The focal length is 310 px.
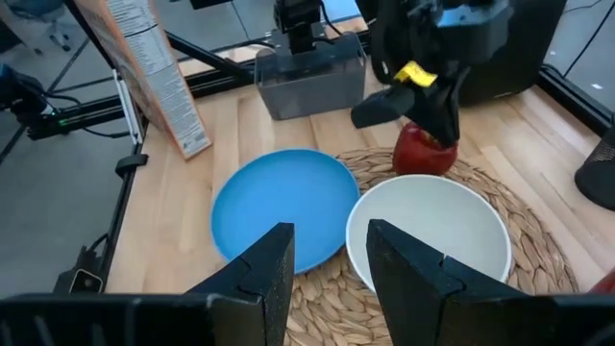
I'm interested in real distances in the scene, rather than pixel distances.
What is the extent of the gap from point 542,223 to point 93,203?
1990 mm

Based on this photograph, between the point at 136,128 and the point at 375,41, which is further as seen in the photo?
the point at 136,128

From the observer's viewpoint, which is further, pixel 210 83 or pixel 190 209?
pixel 210 83

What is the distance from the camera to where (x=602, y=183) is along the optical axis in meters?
0.38

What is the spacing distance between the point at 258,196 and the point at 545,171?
0.39 meters

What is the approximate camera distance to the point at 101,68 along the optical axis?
2834mm

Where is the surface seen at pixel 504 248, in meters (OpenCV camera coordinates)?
(0.182, 0.066, 0.282)

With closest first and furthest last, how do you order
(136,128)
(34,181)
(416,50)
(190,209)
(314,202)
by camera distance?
(416,50)
(314,202)
(190,209)
(136,128)
(34,181)

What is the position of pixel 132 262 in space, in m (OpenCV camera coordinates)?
(-0.243, 0.123, 0.436)

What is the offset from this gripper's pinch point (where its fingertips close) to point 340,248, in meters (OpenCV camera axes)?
(0.030, 0.064, 0.246)

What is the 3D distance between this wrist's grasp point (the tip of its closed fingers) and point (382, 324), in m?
0.26

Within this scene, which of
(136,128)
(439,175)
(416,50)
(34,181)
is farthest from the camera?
(34,181)

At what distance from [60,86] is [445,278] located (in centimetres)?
355.5

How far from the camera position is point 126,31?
387 millimetres

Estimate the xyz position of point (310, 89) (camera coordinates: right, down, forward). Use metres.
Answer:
(0.010, -0.147, 0.535)

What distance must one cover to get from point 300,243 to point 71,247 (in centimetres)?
165.9

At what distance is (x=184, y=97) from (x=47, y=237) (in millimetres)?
1686

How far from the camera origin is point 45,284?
143.2cm

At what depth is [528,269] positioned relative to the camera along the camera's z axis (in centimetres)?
33.5

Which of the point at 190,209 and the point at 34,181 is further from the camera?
the point at 34,181

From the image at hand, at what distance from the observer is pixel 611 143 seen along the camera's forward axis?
0.37 m

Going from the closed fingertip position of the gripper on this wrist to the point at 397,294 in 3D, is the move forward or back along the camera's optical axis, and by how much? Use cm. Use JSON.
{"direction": "back", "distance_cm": 2.7}

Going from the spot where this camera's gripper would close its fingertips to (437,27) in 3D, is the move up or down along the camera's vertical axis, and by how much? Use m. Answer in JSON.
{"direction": "up", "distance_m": 0.146}

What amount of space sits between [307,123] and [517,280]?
38.5 cm

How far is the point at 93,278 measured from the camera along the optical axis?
1.335ft

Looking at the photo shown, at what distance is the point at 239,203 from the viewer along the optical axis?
0.44 metres

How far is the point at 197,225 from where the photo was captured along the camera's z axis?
459 millimetres
